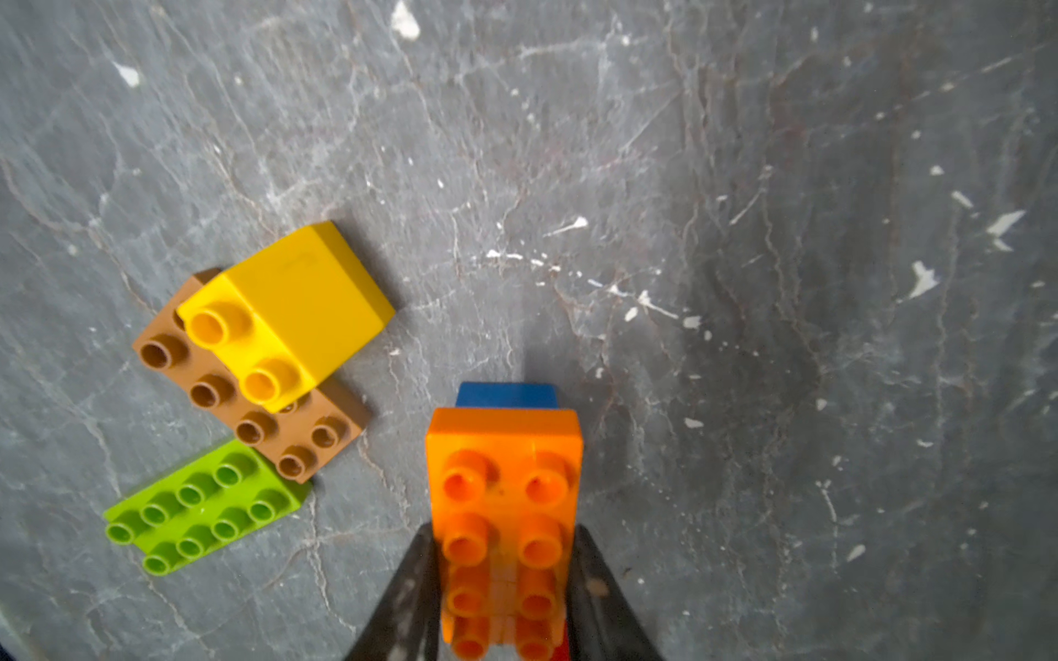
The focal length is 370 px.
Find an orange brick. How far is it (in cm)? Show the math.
Pixel: (503, 458)
Edges: (433, 534), (573, 534)
Size in the image = 573 − 433 = 140 px
Real size ≈ 3.1 cm
Distance from the camera = focal length × real size / size in the image = 370 × 3.1 / 140 = 8.2 cm
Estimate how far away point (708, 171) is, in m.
0.104
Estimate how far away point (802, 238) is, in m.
0.111
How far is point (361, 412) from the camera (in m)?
0.124
